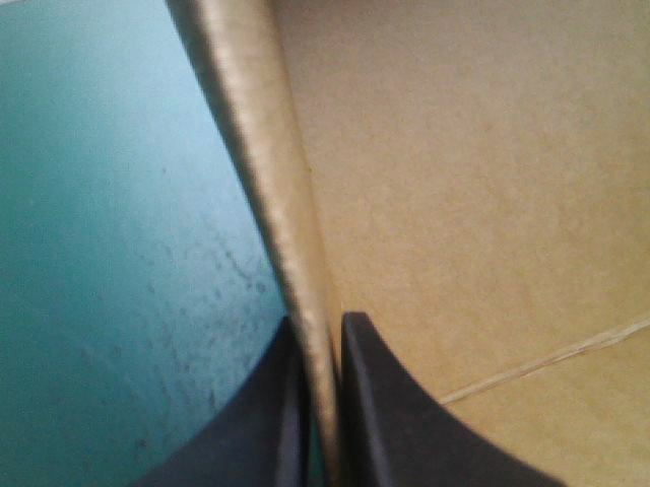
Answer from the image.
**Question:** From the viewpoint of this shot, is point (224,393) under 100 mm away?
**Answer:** no

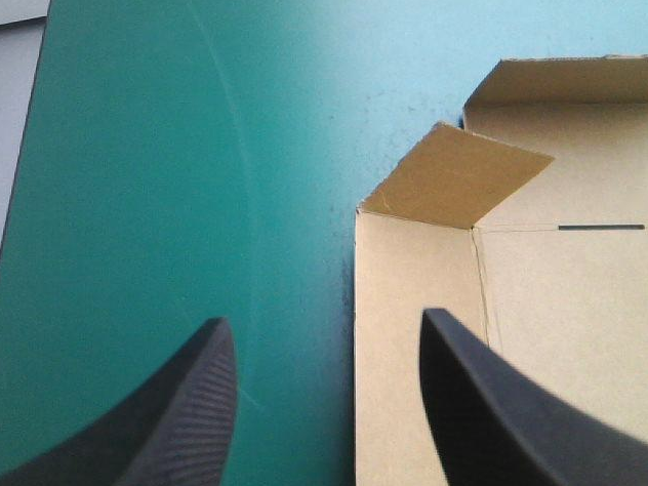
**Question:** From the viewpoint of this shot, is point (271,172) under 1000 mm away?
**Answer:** yes

